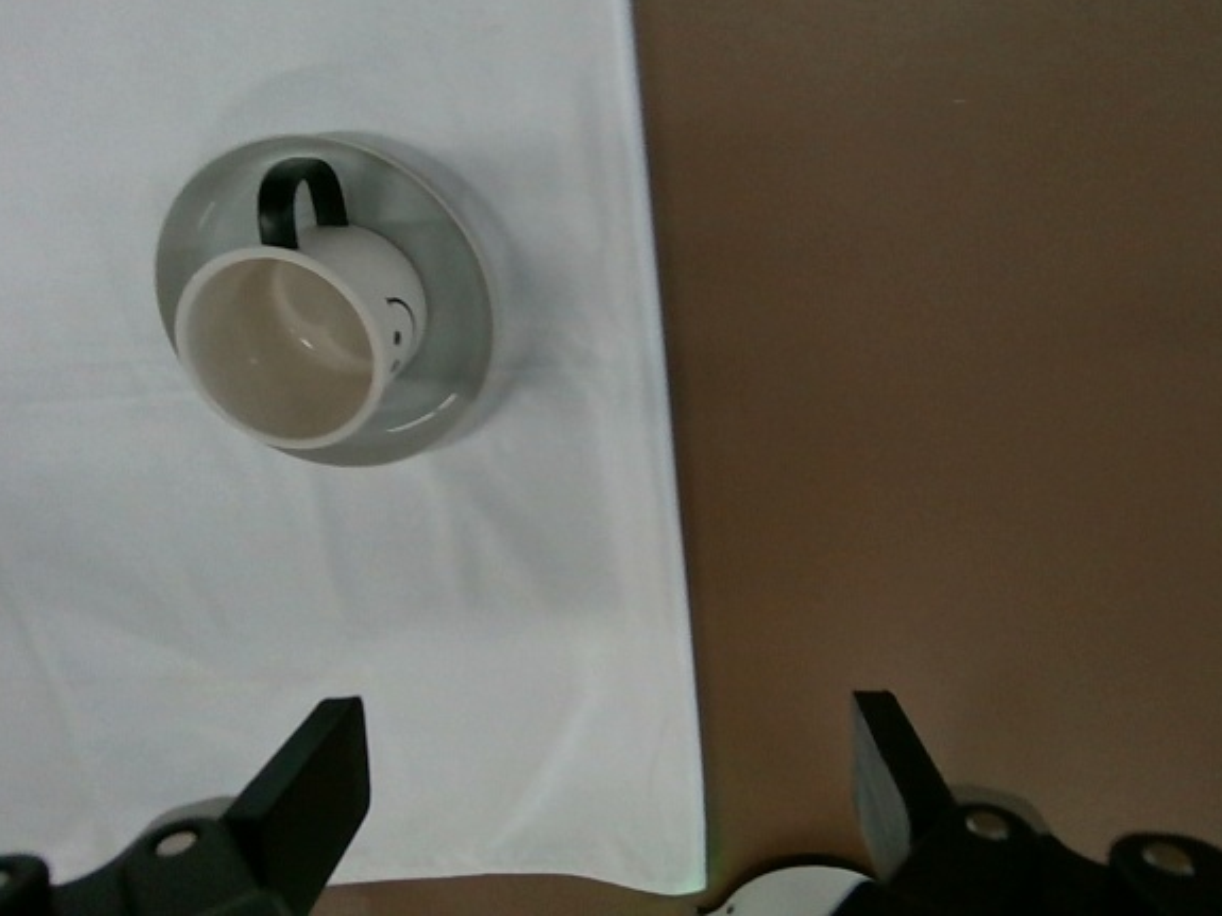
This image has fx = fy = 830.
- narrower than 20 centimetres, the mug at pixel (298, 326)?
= Yes
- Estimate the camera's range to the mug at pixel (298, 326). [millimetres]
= 454
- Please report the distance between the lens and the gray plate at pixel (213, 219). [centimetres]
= 42.4
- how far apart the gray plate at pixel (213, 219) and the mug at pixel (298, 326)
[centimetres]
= 6.8
